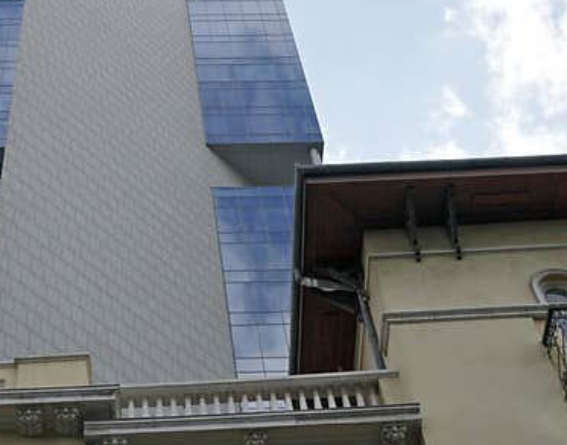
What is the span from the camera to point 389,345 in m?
20.3

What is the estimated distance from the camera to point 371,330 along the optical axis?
2201cm

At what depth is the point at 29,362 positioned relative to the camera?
1944 cm

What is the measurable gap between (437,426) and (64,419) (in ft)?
19.8

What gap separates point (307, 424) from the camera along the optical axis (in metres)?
18.4

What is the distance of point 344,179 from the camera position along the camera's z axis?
71.8ft

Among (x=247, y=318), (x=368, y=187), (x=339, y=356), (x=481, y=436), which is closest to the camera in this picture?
(x=481, y=436)

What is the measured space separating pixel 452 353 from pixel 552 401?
185 centimetres

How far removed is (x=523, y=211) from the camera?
22.5 m

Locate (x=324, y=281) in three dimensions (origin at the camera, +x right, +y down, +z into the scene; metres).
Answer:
(0.82, 1.21, 23.02)

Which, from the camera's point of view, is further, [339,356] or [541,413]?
[339,356]

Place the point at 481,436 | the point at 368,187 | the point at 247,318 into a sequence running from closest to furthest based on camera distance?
the point at 481,436, the point at 368,187, the point at 247,318

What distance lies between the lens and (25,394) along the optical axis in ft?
58.4

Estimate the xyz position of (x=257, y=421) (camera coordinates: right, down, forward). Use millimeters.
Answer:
(-438, 3271, 18344)

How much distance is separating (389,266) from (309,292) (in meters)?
3.12

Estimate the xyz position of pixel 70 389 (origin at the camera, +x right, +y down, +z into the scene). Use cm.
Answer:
(-349, 275, 1798)

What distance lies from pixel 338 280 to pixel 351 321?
8.95 feet

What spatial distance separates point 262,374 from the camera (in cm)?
7301

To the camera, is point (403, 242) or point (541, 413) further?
point (403, 242)

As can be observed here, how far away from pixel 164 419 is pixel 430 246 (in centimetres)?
660

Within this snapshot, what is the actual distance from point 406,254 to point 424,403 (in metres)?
3.87

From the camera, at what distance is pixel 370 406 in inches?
752
